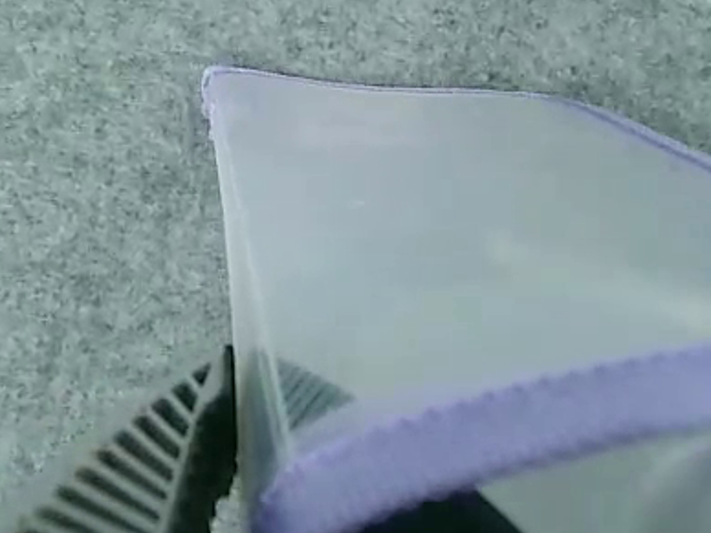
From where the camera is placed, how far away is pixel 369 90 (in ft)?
0.936

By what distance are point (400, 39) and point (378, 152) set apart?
56mm

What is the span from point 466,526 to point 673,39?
0.860 feet

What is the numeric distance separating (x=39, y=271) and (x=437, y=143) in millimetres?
133

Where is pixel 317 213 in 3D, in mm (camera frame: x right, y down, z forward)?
(-11, -16, 246)

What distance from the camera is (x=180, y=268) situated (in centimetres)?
26.4

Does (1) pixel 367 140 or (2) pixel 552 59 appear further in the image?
(2) pixel 552 59

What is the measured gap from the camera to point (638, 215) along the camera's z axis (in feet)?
0.899

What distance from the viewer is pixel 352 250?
244 millimetres

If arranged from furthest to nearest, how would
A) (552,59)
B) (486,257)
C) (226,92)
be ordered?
(552,59)
(226,92)
(486,257)

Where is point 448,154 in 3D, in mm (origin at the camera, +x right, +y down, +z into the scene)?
(29, -35, 263)

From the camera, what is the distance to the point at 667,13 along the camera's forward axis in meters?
0.308

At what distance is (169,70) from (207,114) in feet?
0.066

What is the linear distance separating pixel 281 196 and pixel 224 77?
0.184ft

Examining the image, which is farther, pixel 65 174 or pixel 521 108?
pixel 521 108

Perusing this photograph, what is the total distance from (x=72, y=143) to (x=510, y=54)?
0.508ft

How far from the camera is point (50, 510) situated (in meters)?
0.092

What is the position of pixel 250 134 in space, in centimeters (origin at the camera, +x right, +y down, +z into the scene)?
(-3.4, -4.3, 26.5)

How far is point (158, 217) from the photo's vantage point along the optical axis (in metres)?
0.266

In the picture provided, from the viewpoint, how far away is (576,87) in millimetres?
298

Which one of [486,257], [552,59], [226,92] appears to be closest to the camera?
[486,257]

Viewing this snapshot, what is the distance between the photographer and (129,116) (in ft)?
0.884

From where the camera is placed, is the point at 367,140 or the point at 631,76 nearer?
the point at 367,140
